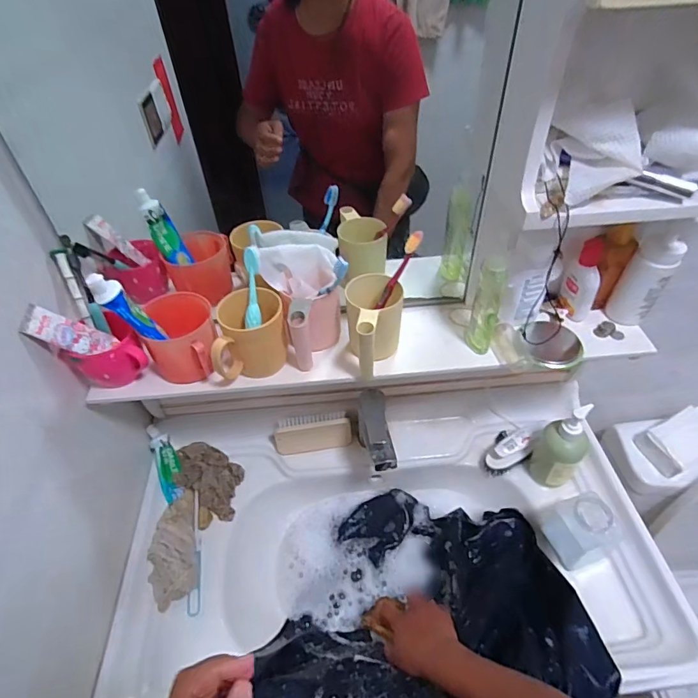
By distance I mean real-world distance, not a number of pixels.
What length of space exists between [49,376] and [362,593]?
1.946ft

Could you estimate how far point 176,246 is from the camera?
2.310ft

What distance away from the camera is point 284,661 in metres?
0.62

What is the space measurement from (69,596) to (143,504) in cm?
21.9

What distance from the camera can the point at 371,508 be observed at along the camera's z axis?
2.809 feet

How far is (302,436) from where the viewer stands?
83.7cm

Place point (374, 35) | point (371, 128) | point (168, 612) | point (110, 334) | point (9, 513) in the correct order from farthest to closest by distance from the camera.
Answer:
point (371, 128) > point (374, 35) > point (168, 612) > point (110, 334) > point (9, 513)

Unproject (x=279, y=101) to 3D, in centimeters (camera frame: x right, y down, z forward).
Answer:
(-18.6, -66.5, 119.9)

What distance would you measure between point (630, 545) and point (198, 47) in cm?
185.7

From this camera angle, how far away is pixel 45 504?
52.2 centimetres

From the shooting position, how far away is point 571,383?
0.86 metres

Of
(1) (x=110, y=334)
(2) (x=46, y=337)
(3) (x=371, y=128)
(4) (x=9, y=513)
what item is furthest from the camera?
(3) (x=371, y=128)

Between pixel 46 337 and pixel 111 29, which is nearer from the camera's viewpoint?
pixel 46 337

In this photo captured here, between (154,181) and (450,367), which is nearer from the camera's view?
(450,367)

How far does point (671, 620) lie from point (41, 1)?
125.7 centimetres

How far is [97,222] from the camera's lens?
2.280ft

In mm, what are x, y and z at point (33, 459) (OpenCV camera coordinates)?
(-359, 126, 508)

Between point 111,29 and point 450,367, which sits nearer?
point 450,367

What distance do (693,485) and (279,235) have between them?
924 mm

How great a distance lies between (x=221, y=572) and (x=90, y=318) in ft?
1.47

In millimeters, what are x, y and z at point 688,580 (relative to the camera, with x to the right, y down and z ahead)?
(838, 571, 1102)

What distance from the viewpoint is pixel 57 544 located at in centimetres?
53.7

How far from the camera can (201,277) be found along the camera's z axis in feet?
2.21
